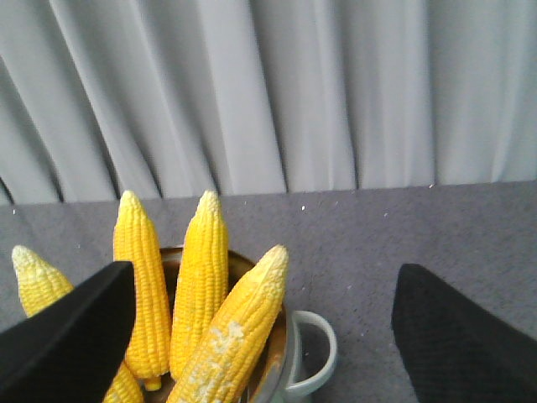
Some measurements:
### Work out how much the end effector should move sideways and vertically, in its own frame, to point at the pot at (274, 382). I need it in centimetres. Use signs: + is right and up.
[0.6, -17.5]

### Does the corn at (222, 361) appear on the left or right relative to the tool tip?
left

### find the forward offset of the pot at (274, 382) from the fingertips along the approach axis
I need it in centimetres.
13.7

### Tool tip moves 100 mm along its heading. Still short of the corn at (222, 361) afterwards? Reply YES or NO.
YES

